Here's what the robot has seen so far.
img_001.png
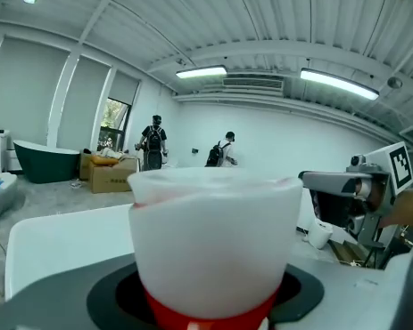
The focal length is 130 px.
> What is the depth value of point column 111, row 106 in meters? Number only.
2.80
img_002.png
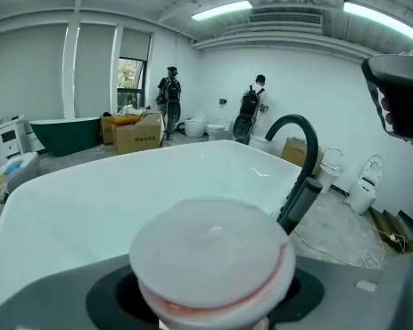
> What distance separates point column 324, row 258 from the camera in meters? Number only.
0.78
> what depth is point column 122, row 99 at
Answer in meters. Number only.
2.79
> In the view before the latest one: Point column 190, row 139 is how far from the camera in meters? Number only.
3.99
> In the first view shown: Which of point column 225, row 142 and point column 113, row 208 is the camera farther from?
point column 225, row 142
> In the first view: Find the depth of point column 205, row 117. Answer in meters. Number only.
3.82
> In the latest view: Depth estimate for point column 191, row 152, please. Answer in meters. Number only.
0.91
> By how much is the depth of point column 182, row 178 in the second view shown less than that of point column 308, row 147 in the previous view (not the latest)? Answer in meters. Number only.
1.69
